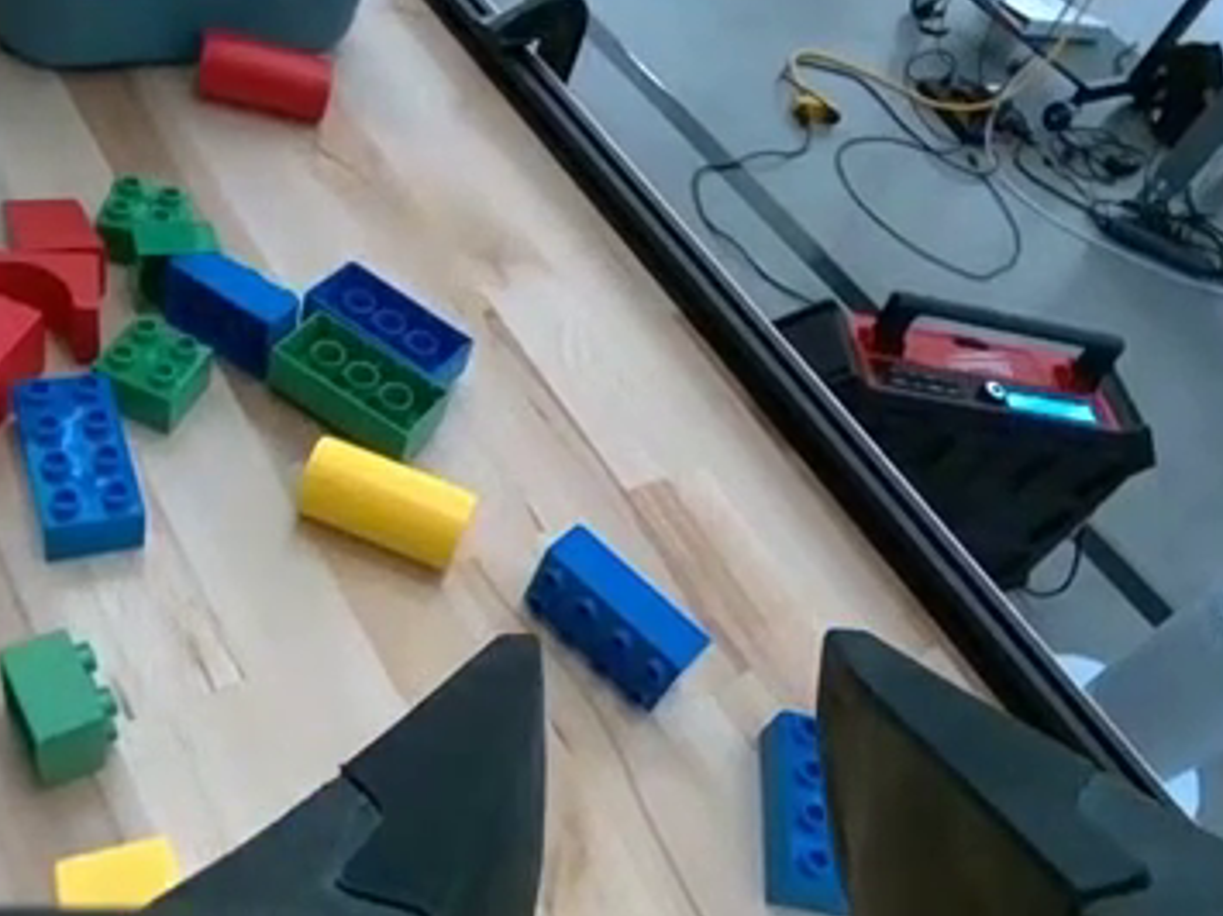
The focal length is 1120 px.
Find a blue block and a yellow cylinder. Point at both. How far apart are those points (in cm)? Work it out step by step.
Blue block: at (614, 621), depth ≈ 39.1 cm
Yellow cylinder: at (380, 501), depth ≈ 39.7 cm
Gap across the image ≈ 9.3 cm
Depth gap = 39.7 - 39.1 = 0.6 cm
Straight-line distance = √(gap across the image² + depth gap²) = √(9.3² + 0.6²) = 9.3 cm
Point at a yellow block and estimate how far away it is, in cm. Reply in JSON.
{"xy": [111, 879], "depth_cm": 28.6}
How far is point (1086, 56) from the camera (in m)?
3.350
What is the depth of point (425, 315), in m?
0.465
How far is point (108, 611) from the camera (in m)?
0.366
